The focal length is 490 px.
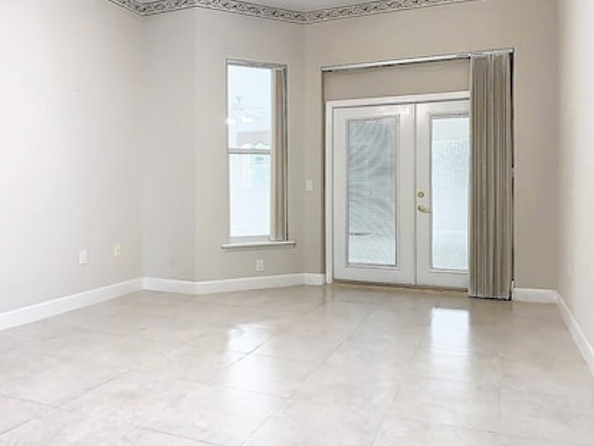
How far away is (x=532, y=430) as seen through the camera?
2189mm

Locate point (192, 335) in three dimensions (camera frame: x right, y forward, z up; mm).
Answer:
(-772, 3682, -826)

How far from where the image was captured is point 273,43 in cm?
528

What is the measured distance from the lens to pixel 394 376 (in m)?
2.85

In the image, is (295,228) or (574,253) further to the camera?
(295,228)

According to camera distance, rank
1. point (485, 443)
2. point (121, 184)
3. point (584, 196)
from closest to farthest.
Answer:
1. point (485, 443)
2. point (584, 196)
3. point (121, 184)

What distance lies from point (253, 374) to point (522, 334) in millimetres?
2062

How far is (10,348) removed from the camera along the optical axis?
3439 millimetres

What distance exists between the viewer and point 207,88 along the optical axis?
504 cm

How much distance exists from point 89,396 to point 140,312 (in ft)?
5.89

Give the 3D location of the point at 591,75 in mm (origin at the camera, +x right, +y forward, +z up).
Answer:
(1762, 2833, 883)

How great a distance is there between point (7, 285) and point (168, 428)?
2448 millimetres

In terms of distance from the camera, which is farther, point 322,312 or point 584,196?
point 322,312

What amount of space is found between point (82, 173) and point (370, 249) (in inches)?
120

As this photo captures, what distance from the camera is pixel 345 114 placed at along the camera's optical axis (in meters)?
5.43

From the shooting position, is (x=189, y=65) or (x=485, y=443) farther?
(x=189, y=65)

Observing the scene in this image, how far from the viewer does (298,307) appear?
4.55 metres

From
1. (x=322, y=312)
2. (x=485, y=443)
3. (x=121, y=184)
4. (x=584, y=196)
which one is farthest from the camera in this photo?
(x=121, y=184)

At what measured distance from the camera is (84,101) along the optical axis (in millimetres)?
4619

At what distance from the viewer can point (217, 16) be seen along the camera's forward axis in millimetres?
5000

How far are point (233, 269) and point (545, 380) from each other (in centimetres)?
327

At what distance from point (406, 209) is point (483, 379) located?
2.65 m

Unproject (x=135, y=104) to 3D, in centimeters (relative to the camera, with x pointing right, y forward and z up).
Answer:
(-173, 526, 128)
